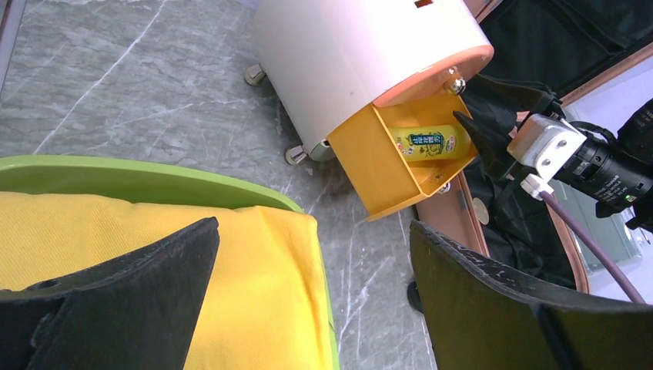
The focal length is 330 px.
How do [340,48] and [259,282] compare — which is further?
[340,48]

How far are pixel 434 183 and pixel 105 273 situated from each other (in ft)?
1.217

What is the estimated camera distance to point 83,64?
332mm

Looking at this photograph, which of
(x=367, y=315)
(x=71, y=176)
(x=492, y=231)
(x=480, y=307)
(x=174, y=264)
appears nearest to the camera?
(x=480, y=307)

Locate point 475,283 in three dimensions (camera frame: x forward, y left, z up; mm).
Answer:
(84, -38, -24)

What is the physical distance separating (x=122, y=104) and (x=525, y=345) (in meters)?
0.392

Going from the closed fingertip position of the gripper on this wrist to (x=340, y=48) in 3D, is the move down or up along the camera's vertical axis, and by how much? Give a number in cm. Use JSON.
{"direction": "up", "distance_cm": 14.8}

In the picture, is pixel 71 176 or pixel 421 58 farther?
pixel 421 58

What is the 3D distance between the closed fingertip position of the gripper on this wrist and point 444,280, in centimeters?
6.4

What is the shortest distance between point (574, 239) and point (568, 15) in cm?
47.0

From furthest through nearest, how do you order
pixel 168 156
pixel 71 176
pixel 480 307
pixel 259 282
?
1. pixel 168 156
2. pixel 259 282
3. pixel 71 176
4. pixel 480 307

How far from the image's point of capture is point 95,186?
23.6cm

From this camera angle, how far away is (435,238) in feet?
0.384

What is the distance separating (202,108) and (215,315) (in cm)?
25.3

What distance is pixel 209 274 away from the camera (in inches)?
5.42

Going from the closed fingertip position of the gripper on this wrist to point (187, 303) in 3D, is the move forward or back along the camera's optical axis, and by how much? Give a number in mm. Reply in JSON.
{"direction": "back", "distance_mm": 33}

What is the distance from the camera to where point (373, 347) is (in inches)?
16.84

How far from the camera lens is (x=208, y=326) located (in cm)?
24.3

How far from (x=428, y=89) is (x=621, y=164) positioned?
19.8cm

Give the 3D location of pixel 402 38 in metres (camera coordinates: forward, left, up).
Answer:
(0.296, -0.069, 0.133)

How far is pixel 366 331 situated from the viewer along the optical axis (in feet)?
1.416

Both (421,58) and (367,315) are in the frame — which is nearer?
(421,58)

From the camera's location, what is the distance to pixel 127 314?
0.267 feet

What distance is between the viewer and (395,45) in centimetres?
29.6

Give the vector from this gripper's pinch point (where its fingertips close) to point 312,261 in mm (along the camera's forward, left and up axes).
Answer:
(152, 6, -50)

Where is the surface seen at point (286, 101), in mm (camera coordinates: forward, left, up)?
(387, 45, 100)

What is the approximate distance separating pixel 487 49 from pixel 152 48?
1.222 ft
